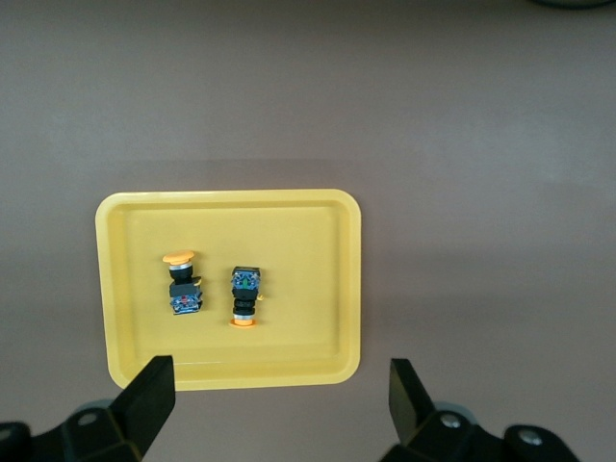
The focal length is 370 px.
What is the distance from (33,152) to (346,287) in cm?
44.1

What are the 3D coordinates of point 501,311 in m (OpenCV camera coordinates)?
(0.279, 0.115, 0.539)

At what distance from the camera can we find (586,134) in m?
0.52

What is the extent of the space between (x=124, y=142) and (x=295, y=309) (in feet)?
1.03

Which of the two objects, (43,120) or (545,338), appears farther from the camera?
(545,338)

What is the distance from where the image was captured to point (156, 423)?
132mm

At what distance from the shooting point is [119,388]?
51.6cm

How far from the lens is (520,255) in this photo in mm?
530

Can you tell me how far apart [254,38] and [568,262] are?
1.758 feet

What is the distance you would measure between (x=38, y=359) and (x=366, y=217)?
48.8 cm

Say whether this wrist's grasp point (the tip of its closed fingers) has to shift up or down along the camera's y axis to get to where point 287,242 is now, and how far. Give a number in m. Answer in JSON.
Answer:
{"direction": "up", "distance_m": 0.047}

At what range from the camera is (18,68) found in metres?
0.46

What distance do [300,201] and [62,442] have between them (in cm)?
39.7

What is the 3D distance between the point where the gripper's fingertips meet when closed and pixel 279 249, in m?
0.35

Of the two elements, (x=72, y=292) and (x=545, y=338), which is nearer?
(x=72, y=292)

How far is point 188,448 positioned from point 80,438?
1.700 ft

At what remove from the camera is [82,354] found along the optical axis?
0.51 m

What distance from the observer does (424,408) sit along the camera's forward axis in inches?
4.51

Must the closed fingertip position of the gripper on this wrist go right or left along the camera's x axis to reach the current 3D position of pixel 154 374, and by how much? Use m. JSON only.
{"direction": "left", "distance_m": 0.045}

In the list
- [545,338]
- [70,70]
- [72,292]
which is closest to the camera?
[70,70]

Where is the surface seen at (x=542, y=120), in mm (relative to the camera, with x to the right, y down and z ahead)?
(320, -154, 509)

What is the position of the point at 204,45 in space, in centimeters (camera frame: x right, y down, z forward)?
(-13.4, -23.7, 46.9)

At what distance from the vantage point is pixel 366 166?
1.642 ft

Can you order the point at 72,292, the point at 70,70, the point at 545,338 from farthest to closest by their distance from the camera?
1. the point at 545,338
2. the point at 72,292
3. the point at 70,70

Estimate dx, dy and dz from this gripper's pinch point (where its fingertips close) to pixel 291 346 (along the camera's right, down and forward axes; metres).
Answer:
(-0.016, 0.100, 0.361)

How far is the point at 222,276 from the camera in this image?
50.6 cm
